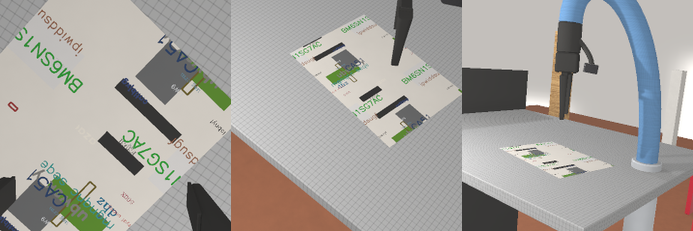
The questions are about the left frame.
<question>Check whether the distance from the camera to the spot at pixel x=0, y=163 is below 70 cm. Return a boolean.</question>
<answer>true</answer>
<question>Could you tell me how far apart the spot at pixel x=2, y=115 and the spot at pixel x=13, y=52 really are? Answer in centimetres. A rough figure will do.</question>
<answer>6</answer>
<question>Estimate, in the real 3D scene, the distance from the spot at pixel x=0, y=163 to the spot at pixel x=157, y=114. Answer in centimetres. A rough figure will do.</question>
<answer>16</answer>
